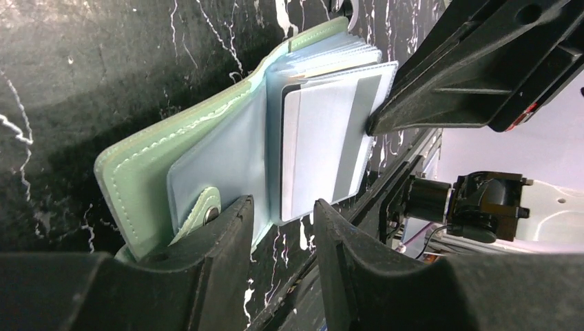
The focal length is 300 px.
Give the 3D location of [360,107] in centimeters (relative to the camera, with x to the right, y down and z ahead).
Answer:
(3.5, -2.9, 14.2)

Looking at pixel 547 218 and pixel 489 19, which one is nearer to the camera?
pixel 489 19

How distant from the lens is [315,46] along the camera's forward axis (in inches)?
5.70

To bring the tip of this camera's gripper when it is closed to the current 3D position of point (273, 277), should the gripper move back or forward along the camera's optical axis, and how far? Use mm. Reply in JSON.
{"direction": "forward", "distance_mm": 51}

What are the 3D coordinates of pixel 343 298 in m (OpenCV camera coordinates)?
(0.013, 0.030, 0.069)

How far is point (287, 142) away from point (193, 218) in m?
0.054

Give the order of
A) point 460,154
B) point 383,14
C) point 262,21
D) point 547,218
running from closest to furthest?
point 262,21 < point 383,14 < point 547,218 < point 460,154

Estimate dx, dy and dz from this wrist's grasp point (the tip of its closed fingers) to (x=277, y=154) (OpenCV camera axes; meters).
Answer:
(-0.002, -0.024, -0.012)

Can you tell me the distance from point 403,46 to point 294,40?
10.85 inches

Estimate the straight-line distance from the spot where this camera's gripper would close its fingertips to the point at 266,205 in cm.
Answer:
1.3

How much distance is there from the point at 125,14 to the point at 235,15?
53 millimetres

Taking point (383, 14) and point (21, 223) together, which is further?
point (383, 14)

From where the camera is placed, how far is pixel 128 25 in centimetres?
10.1

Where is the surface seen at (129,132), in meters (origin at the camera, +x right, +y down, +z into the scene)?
(-0.057, -0.013, 0.106)

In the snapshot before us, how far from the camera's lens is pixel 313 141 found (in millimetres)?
142

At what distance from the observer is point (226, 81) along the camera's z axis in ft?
0.461

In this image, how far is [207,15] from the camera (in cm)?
12.6

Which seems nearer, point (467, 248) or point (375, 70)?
point (375, 70)

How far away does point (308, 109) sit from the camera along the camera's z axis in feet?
0.422

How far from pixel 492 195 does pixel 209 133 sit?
42.4 cm

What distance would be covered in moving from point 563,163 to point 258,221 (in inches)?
26.89

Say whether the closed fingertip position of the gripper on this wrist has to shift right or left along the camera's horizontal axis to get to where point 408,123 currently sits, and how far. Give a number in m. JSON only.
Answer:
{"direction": "right", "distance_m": 0.068}

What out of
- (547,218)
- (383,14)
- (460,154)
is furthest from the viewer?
(460,154)

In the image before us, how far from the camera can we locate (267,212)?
0.163 metres

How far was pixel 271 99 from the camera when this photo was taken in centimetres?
12.5

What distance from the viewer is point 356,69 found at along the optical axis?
0.130 m

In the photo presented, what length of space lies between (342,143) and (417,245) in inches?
23.39
